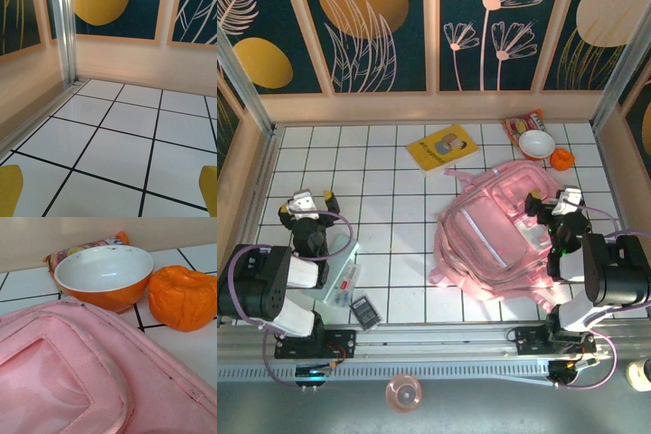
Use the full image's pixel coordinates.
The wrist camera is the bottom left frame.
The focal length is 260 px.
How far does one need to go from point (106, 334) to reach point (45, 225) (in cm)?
32.9

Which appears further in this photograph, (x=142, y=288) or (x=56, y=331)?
(x=142, y=288)

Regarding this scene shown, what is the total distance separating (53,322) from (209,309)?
15.5cm

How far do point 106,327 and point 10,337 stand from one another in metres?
0.073

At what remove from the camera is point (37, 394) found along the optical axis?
169mm

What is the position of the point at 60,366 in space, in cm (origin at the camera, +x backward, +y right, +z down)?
(-17.6, -3.2, 2.8)

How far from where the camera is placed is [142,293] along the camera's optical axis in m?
0.293

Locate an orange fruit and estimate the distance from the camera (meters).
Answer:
(184,296), 0.256 meters

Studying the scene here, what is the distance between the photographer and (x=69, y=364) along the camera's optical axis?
0.566 ft

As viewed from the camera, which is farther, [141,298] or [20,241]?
[20,241]

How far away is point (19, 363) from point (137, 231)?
0.364 metres

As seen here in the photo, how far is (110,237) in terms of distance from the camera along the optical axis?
0.468m

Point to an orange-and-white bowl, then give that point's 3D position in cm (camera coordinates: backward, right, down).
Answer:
[104,275], at (-34.8, -0.6, -6.7)

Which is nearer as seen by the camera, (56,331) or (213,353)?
(56,331)

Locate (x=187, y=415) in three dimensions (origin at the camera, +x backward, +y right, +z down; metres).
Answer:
(-0.143, 0.042, 0.047)

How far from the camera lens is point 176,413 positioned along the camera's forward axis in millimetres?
144

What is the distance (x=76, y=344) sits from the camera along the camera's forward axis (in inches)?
7.09

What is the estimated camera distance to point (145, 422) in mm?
142

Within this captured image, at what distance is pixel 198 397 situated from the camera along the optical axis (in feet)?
0.493
